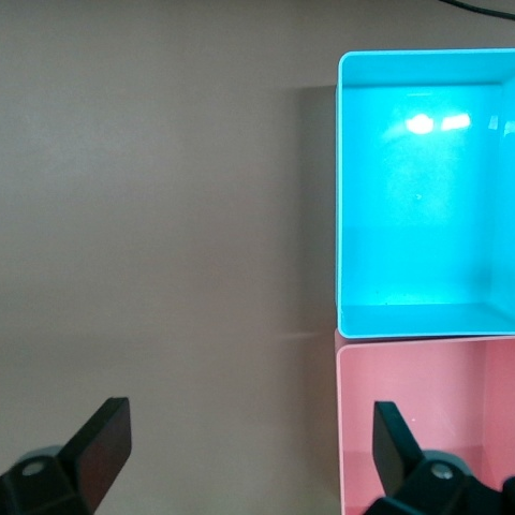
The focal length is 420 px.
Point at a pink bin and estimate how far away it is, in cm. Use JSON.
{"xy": [462, 391], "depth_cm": 60.7}
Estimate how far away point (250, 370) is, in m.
0.606
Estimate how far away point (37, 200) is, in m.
0.569
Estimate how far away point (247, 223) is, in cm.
57.2
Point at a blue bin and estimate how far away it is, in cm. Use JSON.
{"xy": [447, 131], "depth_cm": 55.1}
